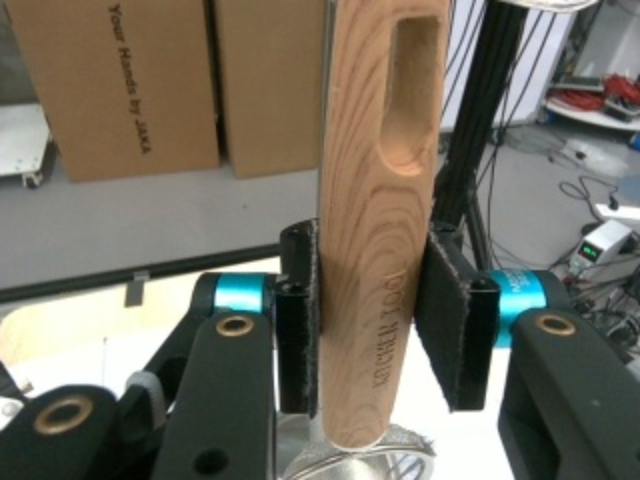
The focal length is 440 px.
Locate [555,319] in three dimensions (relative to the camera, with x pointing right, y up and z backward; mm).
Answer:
(40, -13, -73)

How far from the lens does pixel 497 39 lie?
1070 mm

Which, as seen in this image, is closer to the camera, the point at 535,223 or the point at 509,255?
the point at 509,255

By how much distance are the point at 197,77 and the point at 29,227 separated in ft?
2.729

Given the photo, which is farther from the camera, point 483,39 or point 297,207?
point 297,207

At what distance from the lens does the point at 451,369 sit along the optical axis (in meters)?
0.087

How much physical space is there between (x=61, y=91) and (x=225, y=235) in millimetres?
769

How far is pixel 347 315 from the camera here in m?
0.102

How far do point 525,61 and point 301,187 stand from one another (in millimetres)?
1324

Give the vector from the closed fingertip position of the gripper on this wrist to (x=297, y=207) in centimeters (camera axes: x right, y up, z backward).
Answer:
(-10.2, 14.2, -165.9)

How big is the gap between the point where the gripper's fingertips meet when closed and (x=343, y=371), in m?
0.027

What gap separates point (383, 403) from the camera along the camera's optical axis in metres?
0.128

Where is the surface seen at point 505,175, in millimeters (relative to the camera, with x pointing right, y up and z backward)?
(897, 315, -2097)

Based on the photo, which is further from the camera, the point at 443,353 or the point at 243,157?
the point at 243,157

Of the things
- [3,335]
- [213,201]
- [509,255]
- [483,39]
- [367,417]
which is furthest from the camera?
[213,201]

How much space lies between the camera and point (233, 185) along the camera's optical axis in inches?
73.00

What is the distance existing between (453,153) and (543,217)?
31.25 inches

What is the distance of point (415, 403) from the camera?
0.444 m

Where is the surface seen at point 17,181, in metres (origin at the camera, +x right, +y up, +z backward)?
(-1.252, 0.244, -1.783)

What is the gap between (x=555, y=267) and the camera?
5.215 feet

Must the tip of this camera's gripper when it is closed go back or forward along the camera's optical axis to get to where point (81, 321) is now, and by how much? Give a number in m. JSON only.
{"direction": "forward", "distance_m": 0.407}

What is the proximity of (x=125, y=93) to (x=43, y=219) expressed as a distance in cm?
56.3

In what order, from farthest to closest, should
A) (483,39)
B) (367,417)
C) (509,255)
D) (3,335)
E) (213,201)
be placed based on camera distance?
(213,201) → (509,255) → (483,39) → (3,335) → (367,417)

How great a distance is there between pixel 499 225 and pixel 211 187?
3.984ft

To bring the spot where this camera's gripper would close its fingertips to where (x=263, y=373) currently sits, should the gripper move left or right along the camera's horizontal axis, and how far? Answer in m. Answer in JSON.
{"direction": "left", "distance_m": 0.017}

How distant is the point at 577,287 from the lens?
1.473 metres

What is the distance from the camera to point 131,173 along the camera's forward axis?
71.72 inches
